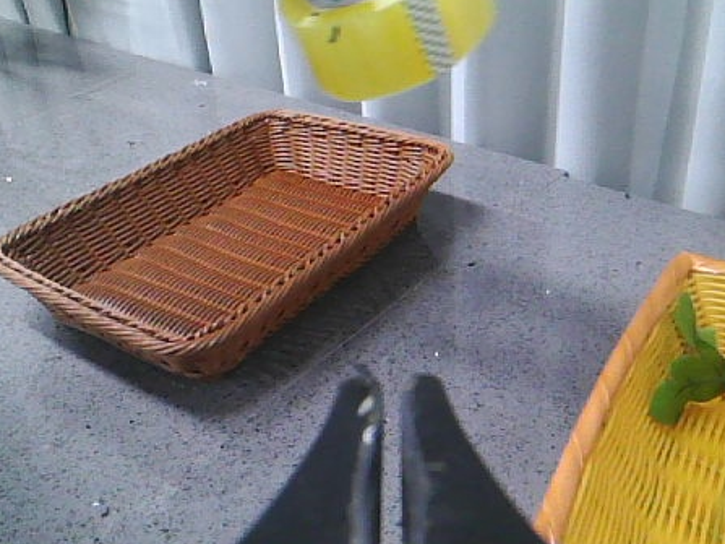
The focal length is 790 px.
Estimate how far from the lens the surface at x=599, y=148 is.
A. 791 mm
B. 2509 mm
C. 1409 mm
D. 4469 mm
A. 791 mm
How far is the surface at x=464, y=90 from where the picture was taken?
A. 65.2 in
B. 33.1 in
B. 33.1 in
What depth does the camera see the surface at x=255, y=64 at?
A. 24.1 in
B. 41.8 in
B. 41.8 in
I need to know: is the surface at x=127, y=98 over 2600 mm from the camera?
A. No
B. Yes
A. No
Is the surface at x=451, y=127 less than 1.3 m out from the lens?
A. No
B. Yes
B. Yes
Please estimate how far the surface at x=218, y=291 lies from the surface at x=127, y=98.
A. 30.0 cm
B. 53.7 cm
B. 53.7 cm
